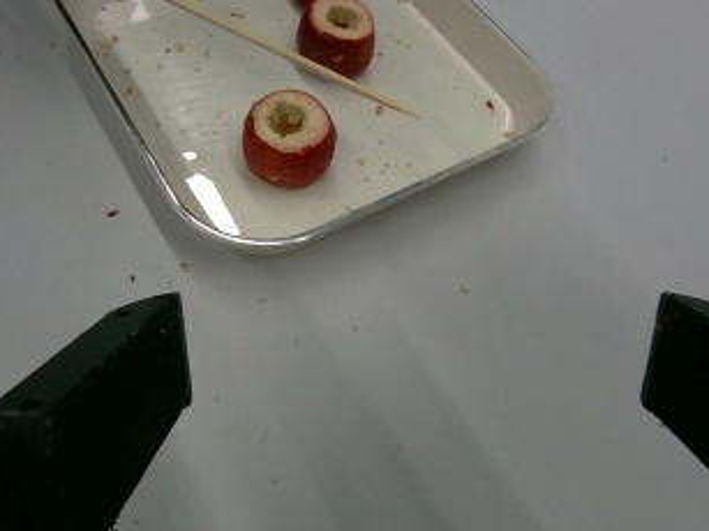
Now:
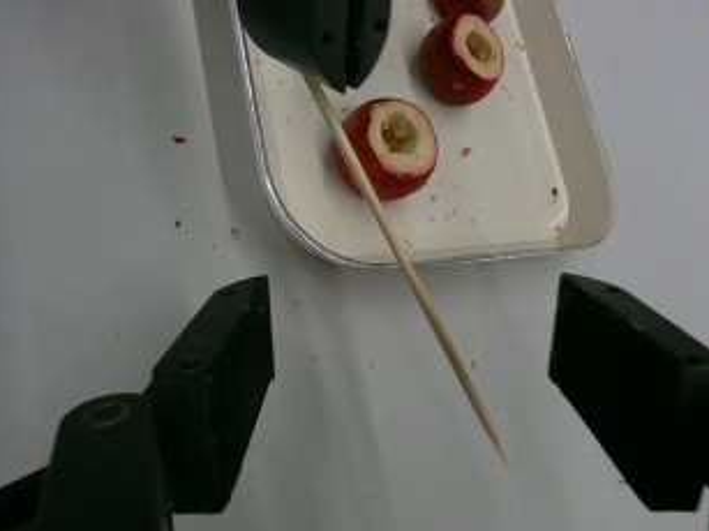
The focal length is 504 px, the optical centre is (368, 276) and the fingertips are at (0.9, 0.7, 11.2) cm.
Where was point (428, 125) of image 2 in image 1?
[311, 100]
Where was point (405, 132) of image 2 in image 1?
[297, 117]
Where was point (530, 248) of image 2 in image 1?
[469, 159]
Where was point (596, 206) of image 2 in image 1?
[533, 95]
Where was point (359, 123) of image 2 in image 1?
[248, 127]
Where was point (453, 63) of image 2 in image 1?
[323, 41]
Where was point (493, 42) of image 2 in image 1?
[355, 7]
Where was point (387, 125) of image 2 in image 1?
[276, 118]
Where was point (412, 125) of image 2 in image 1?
[297, 107]
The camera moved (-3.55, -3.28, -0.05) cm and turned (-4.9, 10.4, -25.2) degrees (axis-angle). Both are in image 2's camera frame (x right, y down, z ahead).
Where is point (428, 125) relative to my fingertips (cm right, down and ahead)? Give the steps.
Same point in image 1: (311, 100)
Lens distortion: small
Without the rotation = (311, 100) rotated by (4.9, -10.4, 25.2) degrees = (311, 18)
Disparity in x = 311 - 428 = -117 px
Pixels from centre = 311 - 368 = -57 px
Depth = (focal length * move right - pixels from centre * move ahead) / disparity = (504 * (-3.55) - (-57) * (-0.05)) / (-117) = (-1789.2 - 2.85) / (-117) = -1792.05 / (-117) = 15.3 cm
Right of the camera = (x - centre x) * depth / focal length = (428 - 368) * 15.3 / 504 = 1.8 cm
Down from the camera = (y - centre y) * depth / focal length = (125 - 276) * 15.3 / 504 = -4.6 cm
Offset = (right, down, depth) - fingertips = (1.8, -4.6, 15.3) - (0.9, 0.7, 11.2) = (0.9, -5.3, 4.1) cm
Between the fingers? no
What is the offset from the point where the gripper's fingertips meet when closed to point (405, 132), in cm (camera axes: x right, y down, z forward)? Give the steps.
Same point in image 1: (297, 117)
Lens distortion: small
Without the rotation = (297, 117) rotated by (4.9, -10.4, 25.2) degrees = (290, 27)
Disparity in x = 290 - 405 = -115 px
Pixels from centre = 290 - 368 = -78 px
Depth = (focal length * move right - pixels from centre * move ahead) / disparity = (504 * (-3.55) - (-78) * (-0.05)) / (-115) = (-1789.2 - 3.9) / (-115) = -1793.1 / (-115) = 15.6 cm
Right of the camera = (x - centre x) * depth / focal length = (405 - 368) * 15.6 / 504 = 1.1 cm
Down from the camera = (y - centre y) * depth / focal length = (132 - 276) * 15.6 / 504 = -4.5 cm
Offset = (right, down, depth) - fingertips = (1.1, -4.5, 15.6) - (0.9, 0.7, 11.2) = (0.2, -5.2, 4.4) cm
Between the fingers? no
